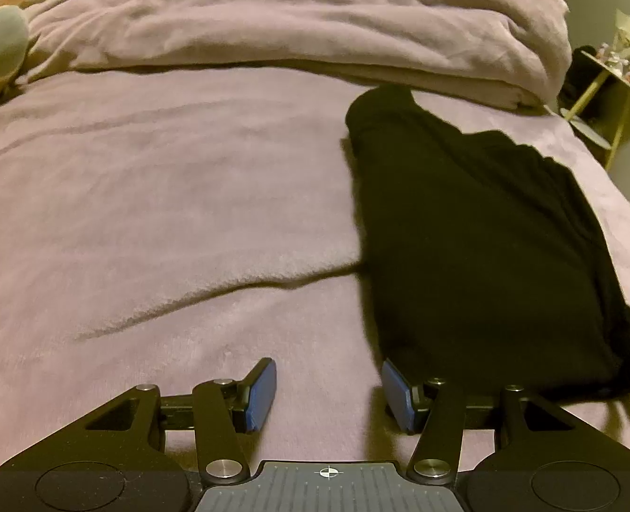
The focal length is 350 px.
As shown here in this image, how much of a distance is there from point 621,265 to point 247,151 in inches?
15.68

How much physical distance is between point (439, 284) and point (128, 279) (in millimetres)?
171

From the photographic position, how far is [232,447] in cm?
6.7

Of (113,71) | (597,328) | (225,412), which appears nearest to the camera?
(225,412)

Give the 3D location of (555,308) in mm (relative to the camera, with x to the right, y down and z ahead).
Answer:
(143, 29, 173)

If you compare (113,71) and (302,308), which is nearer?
(302,308)

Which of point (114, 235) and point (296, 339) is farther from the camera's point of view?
point (114, 235)

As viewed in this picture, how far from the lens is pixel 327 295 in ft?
0.65

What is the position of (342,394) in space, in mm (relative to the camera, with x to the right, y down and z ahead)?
(13, 65, 158)

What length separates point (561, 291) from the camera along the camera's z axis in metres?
0.18

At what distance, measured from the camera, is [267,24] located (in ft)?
1.32

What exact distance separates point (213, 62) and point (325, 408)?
44.4 cm

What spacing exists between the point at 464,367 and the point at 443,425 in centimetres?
8.6

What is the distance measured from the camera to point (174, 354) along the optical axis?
158 millimetres

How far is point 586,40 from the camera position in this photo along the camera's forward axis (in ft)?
4.92

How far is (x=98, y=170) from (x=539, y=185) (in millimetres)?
365

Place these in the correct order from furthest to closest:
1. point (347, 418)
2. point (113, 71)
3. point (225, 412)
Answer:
point (113, 71) → point (347, 418) → point (225, 412)

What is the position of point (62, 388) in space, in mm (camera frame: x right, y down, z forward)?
(-125, 62, 132)

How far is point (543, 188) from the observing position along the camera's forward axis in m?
0.25

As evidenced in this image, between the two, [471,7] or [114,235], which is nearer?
[114,235]

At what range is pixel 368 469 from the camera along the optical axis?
5.9 centimetres

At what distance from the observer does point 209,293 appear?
7.19 inches

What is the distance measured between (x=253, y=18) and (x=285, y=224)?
36.5cm
